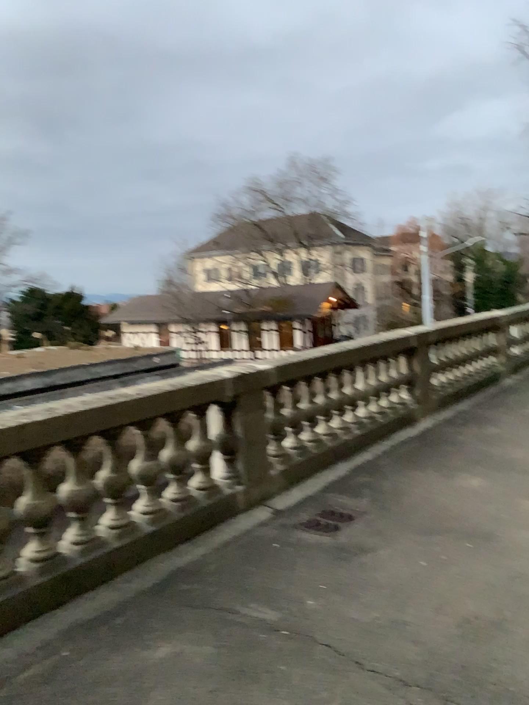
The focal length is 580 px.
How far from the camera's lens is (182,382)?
3.93 metres

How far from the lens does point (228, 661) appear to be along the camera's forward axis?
2.60 m

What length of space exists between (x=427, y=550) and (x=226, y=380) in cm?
175

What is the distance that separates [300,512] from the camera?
446 cm

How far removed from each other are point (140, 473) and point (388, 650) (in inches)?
71.8

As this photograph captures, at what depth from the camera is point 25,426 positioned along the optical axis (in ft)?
9.96

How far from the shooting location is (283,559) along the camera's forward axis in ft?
11.9

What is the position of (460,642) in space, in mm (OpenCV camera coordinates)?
(865, 1305, 2562)

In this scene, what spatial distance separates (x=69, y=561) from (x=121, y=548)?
13.0 inches

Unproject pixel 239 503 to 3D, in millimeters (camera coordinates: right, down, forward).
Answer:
(-178, 1203, 4406)

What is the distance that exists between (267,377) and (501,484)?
203 cm

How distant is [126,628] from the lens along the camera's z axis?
9.70 feet

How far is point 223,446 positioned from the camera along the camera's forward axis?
14.2 feet

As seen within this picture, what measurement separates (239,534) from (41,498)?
147 cm

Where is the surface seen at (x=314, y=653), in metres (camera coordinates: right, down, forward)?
(0.23, 1.37, 2.59)

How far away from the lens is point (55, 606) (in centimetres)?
318

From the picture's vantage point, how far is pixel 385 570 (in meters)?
3.32
